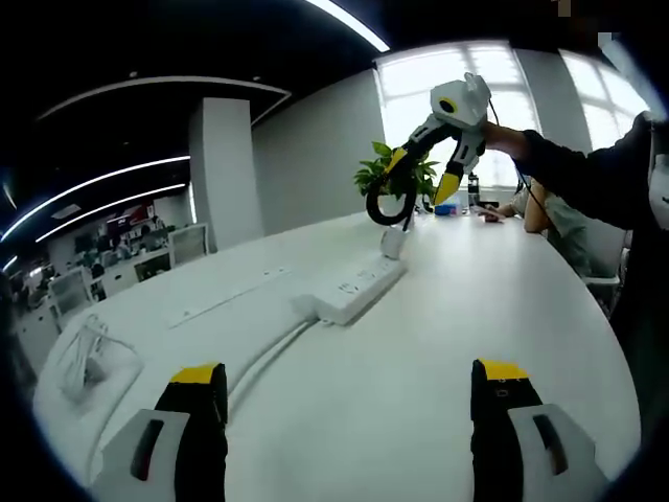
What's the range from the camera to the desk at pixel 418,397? It's 13.7 cm away.
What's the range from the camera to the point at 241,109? It's 233.4 cm away.
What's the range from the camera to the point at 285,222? It's 335.5 cm away.
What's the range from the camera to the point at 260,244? It's 83.2 cm away.
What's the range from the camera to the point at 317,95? It's 239.3 cm away.
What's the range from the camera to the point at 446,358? It's 17.1 cm away.
